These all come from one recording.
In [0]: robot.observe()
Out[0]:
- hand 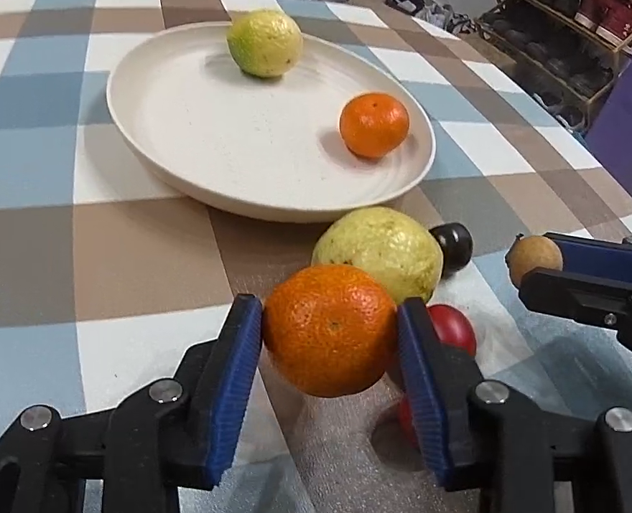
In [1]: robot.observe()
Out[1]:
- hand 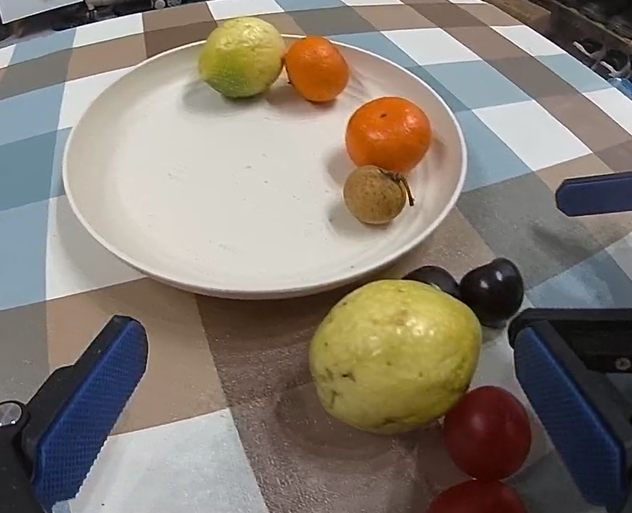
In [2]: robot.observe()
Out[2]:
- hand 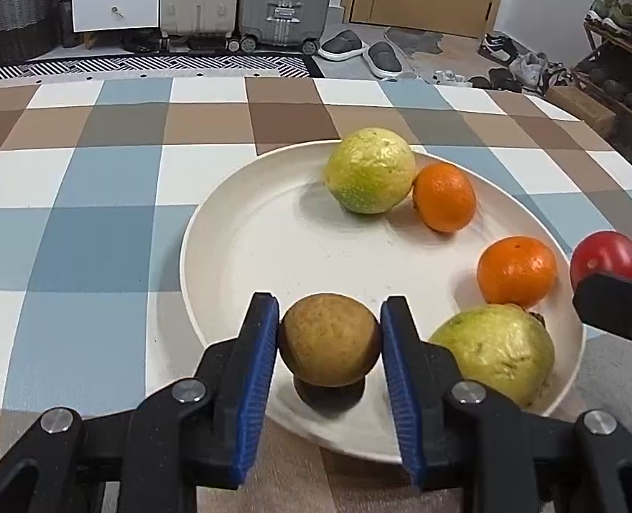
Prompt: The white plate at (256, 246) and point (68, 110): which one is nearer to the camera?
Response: the white plate at (256, 246)

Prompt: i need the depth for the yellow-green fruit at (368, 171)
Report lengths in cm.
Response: 25.7 cm

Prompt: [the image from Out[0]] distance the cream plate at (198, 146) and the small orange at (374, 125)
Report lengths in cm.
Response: 11.3 cm

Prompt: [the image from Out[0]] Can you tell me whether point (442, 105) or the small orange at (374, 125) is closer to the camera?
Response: the small orange at (374, 125)

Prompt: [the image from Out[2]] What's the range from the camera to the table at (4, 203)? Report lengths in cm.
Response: 25.2 cm

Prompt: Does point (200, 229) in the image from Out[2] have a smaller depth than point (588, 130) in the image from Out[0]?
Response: yes

